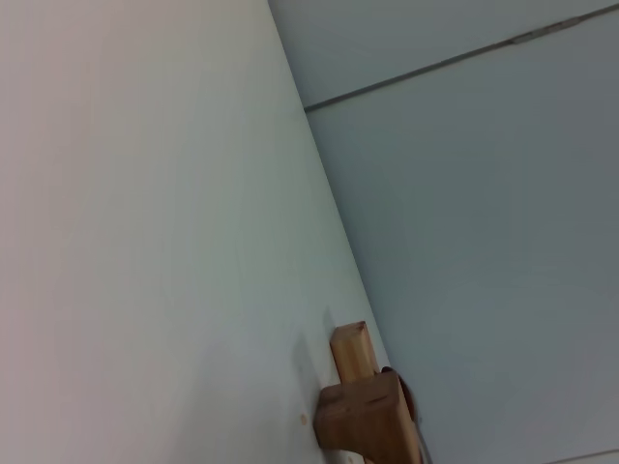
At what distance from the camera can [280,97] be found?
0.360 metres

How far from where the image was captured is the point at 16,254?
7.8 centimetres

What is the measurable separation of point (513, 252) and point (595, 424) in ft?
0.624

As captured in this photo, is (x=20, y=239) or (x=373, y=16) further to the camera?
(x=373, y=16)

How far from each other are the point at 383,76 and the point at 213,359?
1.178 ft

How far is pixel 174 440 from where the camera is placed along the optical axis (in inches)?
4.05

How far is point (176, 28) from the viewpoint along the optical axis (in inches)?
7.07

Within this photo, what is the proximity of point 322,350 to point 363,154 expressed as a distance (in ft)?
0.838

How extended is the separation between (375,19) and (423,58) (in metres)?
0.045

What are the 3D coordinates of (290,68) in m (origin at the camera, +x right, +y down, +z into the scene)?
(-0.009, -0.127, 0.450)

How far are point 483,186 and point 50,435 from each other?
17.35 inches

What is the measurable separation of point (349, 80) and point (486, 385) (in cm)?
30.1

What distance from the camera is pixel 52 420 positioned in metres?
0.075

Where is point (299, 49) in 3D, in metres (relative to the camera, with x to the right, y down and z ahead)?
(-0.003, -0.139, 0.443)

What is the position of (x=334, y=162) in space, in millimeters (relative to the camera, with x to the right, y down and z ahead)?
(25, -58, 478)

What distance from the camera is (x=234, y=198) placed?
185mm

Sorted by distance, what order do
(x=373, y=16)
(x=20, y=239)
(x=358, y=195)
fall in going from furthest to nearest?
(x=358, y=195) > (x=373, y=16) > (x=20, y=239)

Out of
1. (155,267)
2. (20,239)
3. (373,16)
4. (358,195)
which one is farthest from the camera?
(358,195)

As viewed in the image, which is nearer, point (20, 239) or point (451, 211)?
point (20, 239)

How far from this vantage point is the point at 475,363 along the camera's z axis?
1.756 ft

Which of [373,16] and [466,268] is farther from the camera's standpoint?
[466,268]

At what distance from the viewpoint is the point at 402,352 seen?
21.29 inches

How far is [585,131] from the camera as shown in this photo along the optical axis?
45.1 cm
